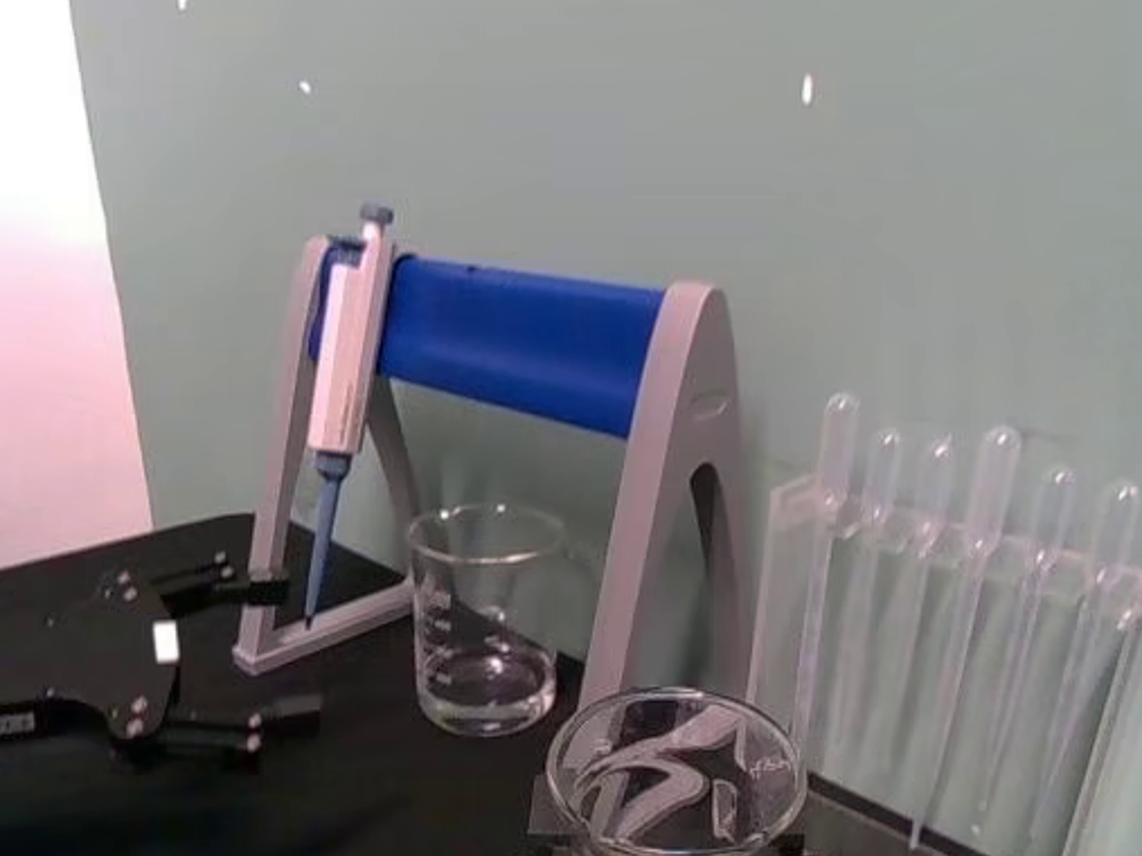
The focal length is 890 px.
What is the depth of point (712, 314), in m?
0.381
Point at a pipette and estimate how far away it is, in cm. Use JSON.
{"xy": [352, 314], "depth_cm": 48.2}
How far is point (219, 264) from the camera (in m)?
0.803
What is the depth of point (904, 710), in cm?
46.0
